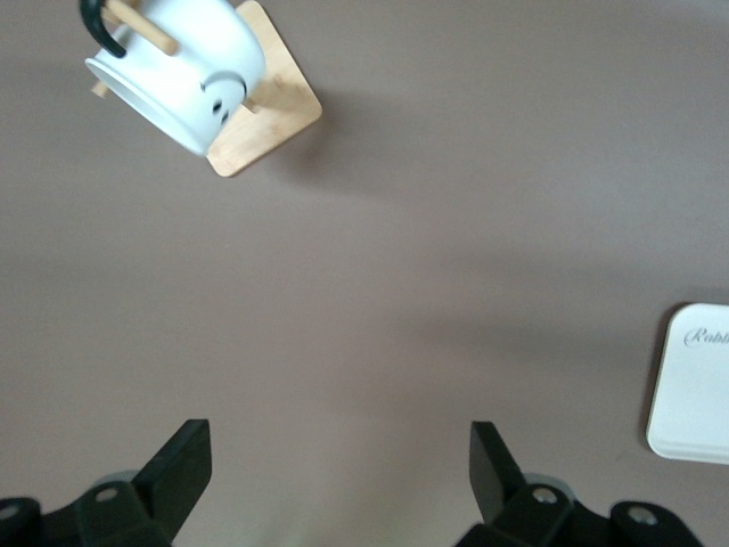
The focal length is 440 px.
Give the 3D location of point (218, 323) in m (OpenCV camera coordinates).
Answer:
(-0.210, 0.063, 0.618)

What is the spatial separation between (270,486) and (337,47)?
24.36 inches

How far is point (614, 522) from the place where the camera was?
9.5cm

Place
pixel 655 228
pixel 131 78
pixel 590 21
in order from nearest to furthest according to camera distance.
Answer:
1. pixel 131 78
2. pixel 590 21
3. pixel 655 228

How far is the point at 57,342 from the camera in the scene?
2.084 feet

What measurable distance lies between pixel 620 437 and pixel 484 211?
1.227 feet

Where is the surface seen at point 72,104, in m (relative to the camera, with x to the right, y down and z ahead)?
(-0.391, -0.230, 0.578)

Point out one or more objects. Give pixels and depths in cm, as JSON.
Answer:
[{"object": "cup", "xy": [188, 64], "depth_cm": 27.8}]

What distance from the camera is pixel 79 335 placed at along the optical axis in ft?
2.073

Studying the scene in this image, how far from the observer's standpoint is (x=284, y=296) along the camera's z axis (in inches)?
23.89

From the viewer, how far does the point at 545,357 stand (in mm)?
603

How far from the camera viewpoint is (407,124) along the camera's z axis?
22.08 inches

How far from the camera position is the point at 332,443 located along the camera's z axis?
0.640 m

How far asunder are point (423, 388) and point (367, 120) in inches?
14.49

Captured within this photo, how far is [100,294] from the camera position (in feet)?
2.034

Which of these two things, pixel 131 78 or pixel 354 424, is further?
pixel 354 424

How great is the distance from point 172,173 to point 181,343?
0.236 metres

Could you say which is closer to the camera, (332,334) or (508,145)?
(508,145)
